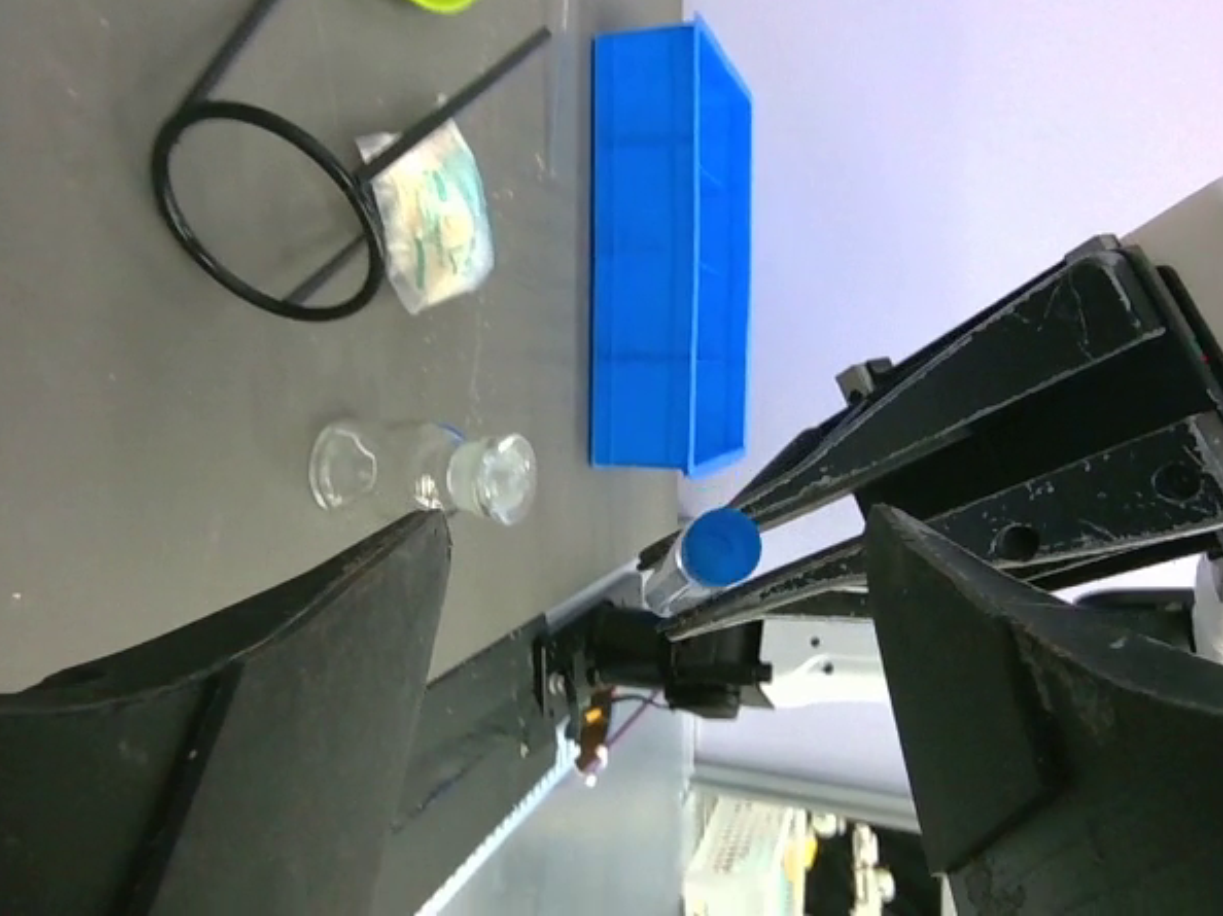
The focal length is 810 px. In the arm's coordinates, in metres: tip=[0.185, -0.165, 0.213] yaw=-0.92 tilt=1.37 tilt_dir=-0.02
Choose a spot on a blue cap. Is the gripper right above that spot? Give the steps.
Blue cap: at (721, 544)
Where the gripper would land: (651, 526)
Gap right in the image ≈ -0.002 m
Gap up in the image ≈ -0.002 m
Image right, in the arm's axes = (cos(yaw), sin(yaw)) = (cos(-0.92), sin(-0.92)) = (0.606, -0.796)
Image up, in the arm's axes = (-sin(yaw), cos(yaw)) = (0.796, 0.606)
Move = gap right × image right + gap up × image up = -0.002 × (0.606, -0.796) + (-0.002) × (0.796, 0.606) = (-0.003, 0.000) m
Goal = tip + move = (0.185, -0.165) + (-0.003, 0.000) = (0.182, -0.165) m
Distance to move = √((-0.003)² + 0.000²) = 0.003 m
Lined up (within 0.02 m)? 0.003 < 0.02, so yes
